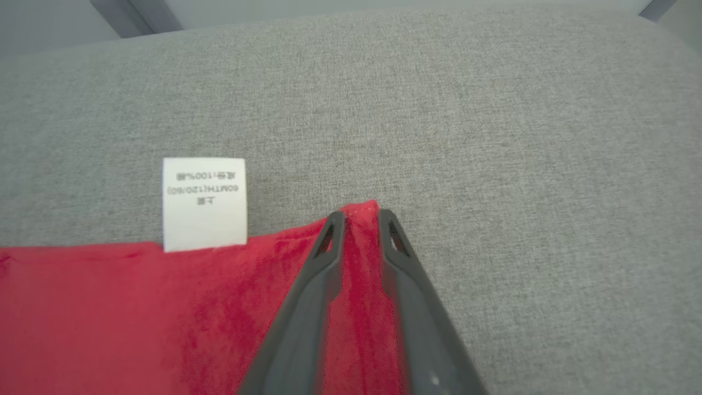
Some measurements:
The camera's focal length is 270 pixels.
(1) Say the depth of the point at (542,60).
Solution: 6.3 in.
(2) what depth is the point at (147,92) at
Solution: 5.9 in.
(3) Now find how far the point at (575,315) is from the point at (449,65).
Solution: 5.5 in.
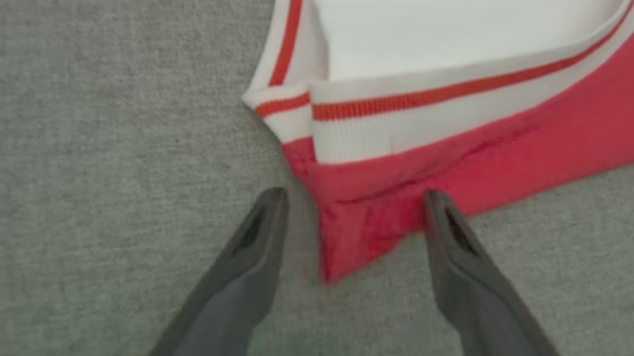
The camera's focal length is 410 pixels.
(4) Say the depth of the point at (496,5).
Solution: 5.1 in.
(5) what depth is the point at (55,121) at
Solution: 3.9 in.
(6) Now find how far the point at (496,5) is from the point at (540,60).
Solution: 1.1 in.
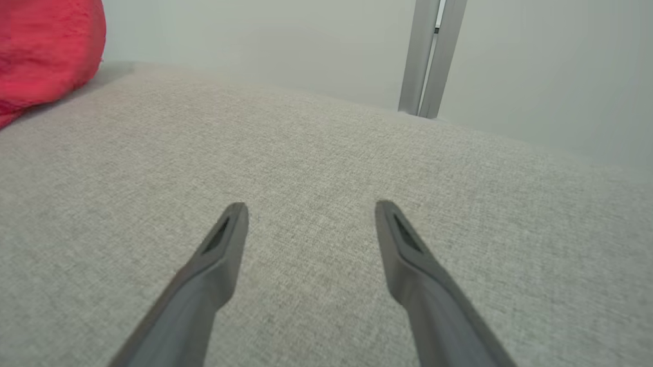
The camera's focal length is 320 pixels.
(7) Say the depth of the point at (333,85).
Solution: 26.0 in.
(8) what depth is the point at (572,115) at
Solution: 19.9 in.
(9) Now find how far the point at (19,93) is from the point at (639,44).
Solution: 27.9 in.
